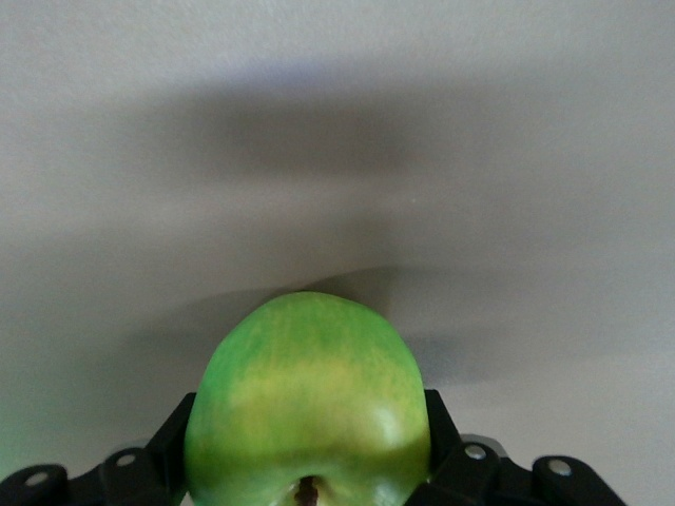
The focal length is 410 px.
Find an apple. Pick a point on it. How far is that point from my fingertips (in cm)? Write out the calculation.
Where the fingertips would meet: pixel (313, 403), depth ≈ 16.4 cm
Apple: pixel (308, 415), depth ≈ 10.6 cm
Forward = object depth - fingertip depth = 10.6 - 16.4 = -5.8 cm
Right of the fingertips ≈ 0.3 cm
Down from the fingertips ≈ -1.8 cm
Total distance = √(forward² + right² + down²) = √((-5.8)² + 0.3² + (-1.8)²) = 6.1 cm
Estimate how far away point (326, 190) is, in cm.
13.8
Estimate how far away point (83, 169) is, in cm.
13.3
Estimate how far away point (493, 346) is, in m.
0.173
